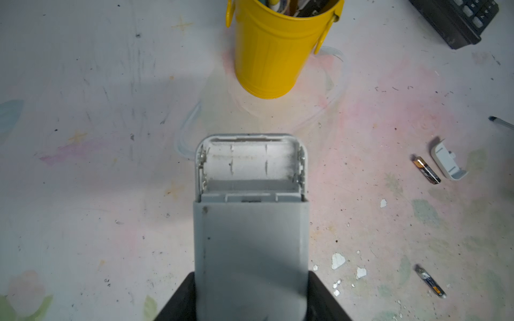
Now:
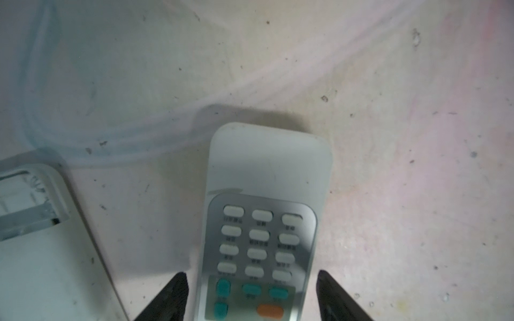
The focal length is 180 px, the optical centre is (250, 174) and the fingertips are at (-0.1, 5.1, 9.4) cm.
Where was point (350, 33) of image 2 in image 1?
[299, 122]
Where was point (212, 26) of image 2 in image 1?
[253, 116]
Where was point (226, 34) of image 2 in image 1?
[258, 119]
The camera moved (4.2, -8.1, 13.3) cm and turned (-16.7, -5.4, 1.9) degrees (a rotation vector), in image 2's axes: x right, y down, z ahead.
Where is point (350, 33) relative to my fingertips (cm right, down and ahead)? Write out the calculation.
Match in image 1: (299, 122)
Lens distortion: small
Corrected for the turn = (299, 122) rotated by (16.7, 5.4, -1.9) degrees = (324, 52)
Disparity in x = 324 - 350 = -26 px
Pixels from centre = 324 - 250 = 74 px
Depth = (focal length × move right - pixels from centre × move ahead) / disparity = (180 × 4.2 - 74 × 13.3) / (-26) = (756 - 984.2) / (-26) = -228.2 / (-26) = 8.8 cm
Right of the camera ≈ 4.9 cm
Down from the camera ≈ -6.4 cm
From the fingertips = (right, down, depth) - fingertips = (4.9, -6.4, 8.8) - (-0.1, 5.1, 9.4) = (5.0, -11.5, -0.6) cm
If I closed now, would that point be between the fingertips? no
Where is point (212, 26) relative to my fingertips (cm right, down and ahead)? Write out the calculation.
Match in image 1: (253, 116)
Lens distortion: small
Corrected for the turn = (253, 116) rotated by (16.7, 5.4, -1.9) degrees = (269, 49)
Disparity in x = 269 - 212 = 57 px
Pixels from centre = 269 - 250 = 19 px
Depth = (focal length × move right - pixels from centre × move ahead) / disparity = (180 × 4.2 - 19 × 13.3) / 57 = (756 - 252.7) / 57 = 503.3 / 57 = 8.8 cm
Right of the camera ≈ -1.9 cm
Down from the camera ≈ -6.8 cm
From the fingertips = (right, down, depth) - fingertips = (-1.9, -6.8, 8.8) - (-0.1, 5.1, 9.4) = (-1.8, -11.9, -0.6) cm
If I closed now, would that point be between the fingertips? no
